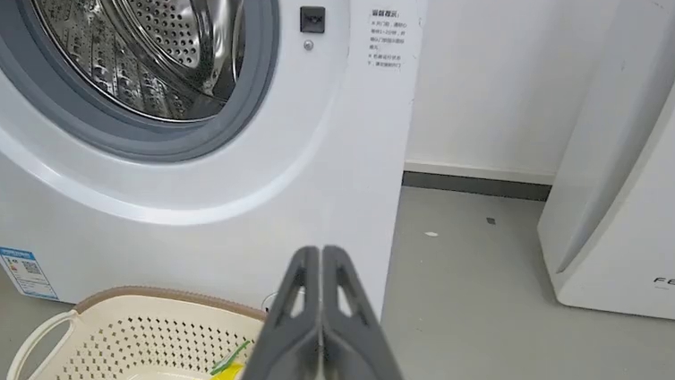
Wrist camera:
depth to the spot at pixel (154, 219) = 55.4cm.
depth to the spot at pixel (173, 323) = 57.8cm.
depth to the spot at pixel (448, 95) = 93.5cm.
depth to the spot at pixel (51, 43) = 54.1cm.
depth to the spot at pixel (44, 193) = 55.8cm.
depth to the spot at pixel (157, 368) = 61.5cm.
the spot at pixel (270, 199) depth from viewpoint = 50.0cm.
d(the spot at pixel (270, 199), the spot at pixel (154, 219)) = 16.9cm.
